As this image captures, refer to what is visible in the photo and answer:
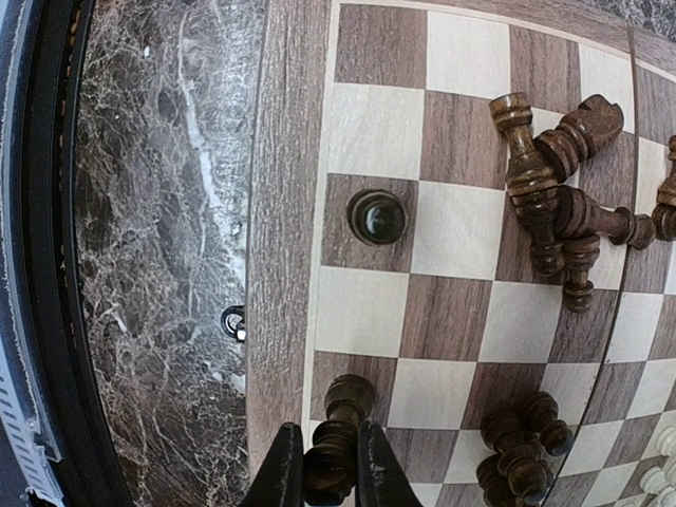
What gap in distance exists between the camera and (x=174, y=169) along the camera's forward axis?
14.4 cm

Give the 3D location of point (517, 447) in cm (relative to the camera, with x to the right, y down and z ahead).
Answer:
(6.4, 6.6, 10.0)

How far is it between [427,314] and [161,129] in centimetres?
13.3

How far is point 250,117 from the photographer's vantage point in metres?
0.138

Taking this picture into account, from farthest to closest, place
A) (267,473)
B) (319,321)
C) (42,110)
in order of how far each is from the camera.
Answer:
(42,110) > (319,321) > (267,473)

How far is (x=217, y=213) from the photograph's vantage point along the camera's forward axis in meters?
0.145

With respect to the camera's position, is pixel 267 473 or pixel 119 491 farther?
pixel 119 491

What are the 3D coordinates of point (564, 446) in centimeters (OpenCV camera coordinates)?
(8.2, 6.6, 9.5)

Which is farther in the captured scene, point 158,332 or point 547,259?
point 158,332

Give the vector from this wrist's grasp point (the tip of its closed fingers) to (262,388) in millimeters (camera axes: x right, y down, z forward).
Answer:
(-25, -1, 36)

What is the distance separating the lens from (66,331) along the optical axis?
0.165m

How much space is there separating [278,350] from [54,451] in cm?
21.3

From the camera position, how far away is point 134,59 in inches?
5.41

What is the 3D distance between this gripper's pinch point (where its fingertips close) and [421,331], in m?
0.049

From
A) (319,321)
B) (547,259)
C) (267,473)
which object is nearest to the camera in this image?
(267,473)

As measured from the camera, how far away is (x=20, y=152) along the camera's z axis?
0.491ft

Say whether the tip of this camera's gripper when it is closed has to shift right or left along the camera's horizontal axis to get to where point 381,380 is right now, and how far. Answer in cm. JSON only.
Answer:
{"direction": "right", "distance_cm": 1.9}

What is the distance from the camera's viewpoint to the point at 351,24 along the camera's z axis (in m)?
0.106

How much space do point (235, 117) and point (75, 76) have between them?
0.327 feet

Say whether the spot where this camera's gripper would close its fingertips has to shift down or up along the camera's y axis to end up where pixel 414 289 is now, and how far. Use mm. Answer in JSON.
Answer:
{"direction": "up", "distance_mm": 40}

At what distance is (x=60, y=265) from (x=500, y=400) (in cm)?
22.1

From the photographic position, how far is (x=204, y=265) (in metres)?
0.150

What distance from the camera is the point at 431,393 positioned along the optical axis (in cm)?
12.4

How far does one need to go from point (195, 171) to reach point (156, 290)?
5.8cm

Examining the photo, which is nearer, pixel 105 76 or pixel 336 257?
pixel 336 257

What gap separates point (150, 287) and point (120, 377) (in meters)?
0.059

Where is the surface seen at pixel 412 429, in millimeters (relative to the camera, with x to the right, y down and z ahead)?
(33, 68, 127)
